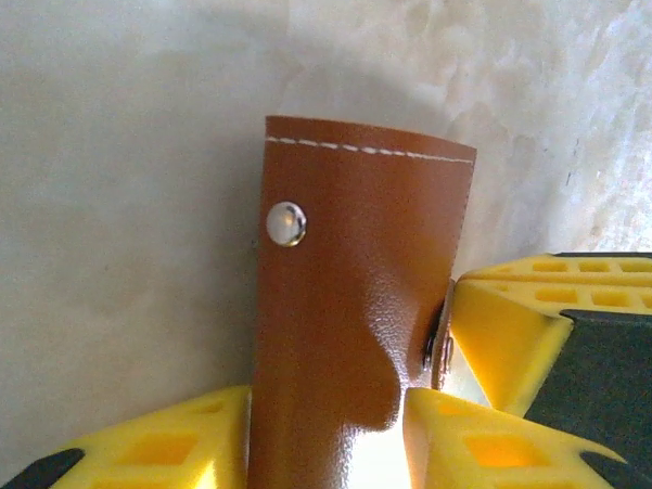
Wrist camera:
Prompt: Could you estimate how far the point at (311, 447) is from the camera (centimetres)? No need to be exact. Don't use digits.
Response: Eight centimetres

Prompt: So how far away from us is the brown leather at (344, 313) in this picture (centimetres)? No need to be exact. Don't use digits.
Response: Seven centimetres

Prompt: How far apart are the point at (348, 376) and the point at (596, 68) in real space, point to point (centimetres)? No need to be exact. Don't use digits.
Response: Eighteen centimetres

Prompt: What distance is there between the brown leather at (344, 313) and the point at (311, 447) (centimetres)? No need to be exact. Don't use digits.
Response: Three centimetres

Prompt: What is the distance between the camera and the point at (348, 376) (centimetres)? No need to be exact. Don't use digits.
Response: Seven centimetres

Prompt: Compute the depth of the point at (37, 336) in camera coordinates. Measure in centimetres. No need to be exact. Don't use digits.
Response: Seven centimetres

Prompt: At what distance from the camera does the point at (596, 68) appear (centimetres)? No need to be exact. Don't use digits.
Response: Eighteen centimetres

